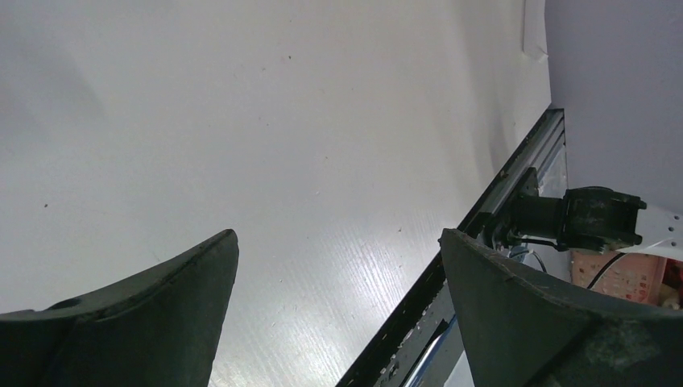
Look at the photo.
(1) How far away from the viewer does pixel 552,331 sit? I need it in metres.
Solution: It's roughly 0.071 metres from the lens.
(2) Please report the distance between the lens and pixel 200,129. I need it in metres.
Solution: 0.204 metres or so.
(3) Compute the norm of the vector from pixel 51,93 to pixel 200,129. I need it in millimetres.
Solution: Roughly 68 millimetres in a straight line.
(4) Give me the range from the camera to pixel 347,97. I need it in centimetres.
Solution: I'd estimate 28.6 centimetres.
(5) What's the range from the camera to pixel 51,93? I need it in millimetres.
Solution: Maybe 156 millimetres.
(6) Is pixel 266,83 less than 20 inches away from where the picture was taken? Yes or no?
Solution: yes
